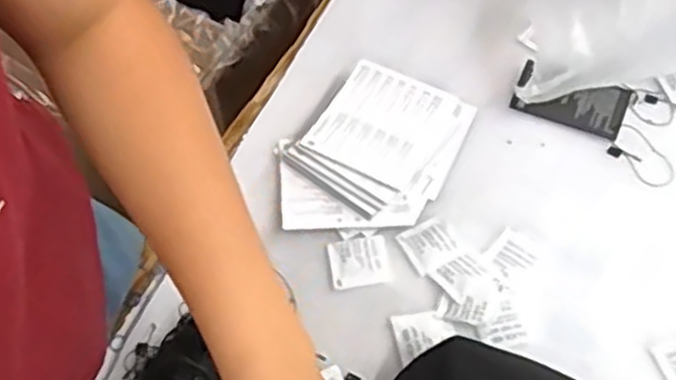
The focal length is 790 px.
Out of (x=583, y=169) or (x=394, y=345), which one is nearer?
(x=394, y=345)

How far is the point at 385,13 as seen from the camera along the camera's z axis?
72.7 cm

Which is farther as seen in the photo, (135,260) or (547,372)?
(135,260)

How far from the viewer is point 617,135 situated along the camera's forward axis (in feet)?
2.098

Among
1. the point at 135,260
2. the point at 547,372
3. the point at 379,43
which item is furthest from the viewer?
the point at 379,43

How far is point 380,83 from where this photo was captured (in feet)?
2.114

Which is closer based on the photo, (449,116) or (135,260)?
(135,260)

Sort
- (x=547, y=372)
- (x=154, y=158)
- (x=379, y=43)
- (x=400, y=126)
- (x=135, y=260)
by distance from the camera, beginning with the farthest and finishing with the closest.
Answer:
1. (x=379, y=43)
2. (x=400, y=126)
3. (x=135, y=260)
4. (x=547, y=372)
5. (x=154, y=158)

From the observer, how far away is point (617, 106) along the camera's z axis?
0.650 metres

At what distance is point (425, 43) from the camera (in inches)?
27.52

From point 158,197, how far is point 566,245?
0.327 m

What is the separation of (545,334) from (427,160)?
16.1cm

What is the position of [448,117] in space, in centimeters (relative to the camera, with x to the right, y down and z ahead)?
(8.9, -5.8, 63.5)

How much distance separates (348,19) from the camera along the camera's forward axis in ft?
2.321

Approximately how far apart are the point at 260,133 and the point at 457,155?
161 mm

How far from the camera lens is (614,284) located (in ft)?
1.872

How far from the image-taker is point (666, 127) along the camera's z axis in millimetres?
657

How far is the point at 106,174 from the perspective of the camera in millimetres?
400

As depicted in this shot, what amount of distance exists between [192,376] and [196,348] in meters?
0.018

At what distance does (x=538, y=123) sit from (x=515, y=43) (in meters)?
0.088

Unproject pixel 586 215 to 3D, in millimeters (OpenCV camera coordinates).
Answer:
(191, 19, 606)

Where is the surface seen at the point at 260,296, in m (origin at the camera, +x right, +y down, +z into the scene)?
(-0.038, 0.053, 0.389)

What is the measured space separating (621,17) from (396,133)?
19.2cm
